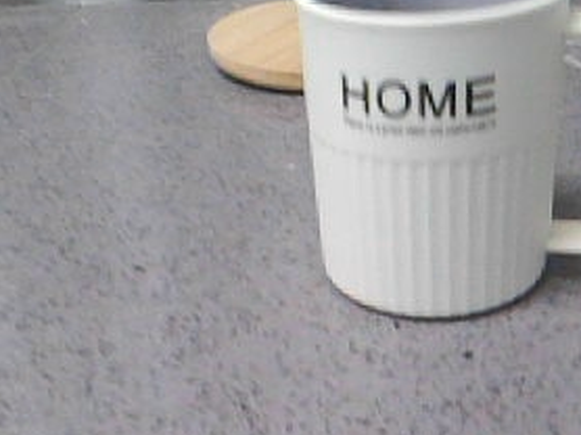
Between the spot at <151, 283> and the spot at <506, 76>, which is at greater depth? Format: JSON

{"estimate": "spot at <151, 283>"}

How far is the spot at <26, 61> away from the spot at <15, 197>? Measure in cm. Format: JSON

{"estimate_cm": 19.1}

What's the distance from my viewpoint to the spot at <189, 30>? Measure in cm. Format: JSON

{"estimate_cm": 63.5}

I want to know how far the spot at <203, 346> is from the camera. Measure in cm. Format: JSON

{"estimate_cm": 31.4}

How much distance separates the camera from the spot at <115, 78>? Measure in cm. Format: JSON

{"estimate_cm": 55.9}

